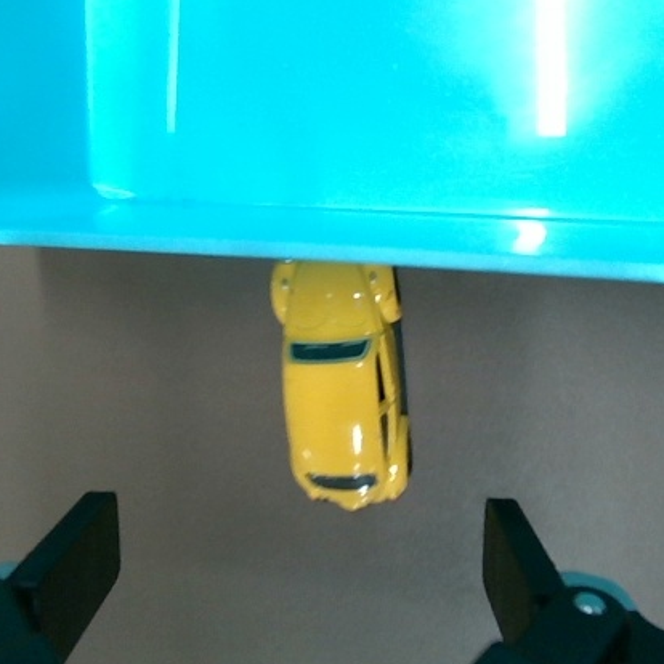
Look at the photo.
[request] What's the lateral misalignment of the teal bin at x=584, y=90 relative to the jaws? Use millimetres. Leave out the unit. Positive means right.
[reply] 97
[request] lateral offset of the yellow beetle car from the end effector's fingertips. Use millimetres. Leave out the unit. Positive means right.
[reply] 9
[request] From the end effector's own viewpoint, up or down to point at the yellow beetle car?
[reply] up
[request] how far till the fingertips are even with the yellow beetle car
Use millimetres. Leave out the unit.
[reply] 72
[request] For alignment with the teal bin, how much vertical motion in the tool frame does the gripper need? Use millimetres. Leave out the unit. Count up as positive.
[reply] 131
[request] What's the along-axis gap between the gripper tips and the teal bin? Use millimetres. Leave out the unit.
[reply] 70
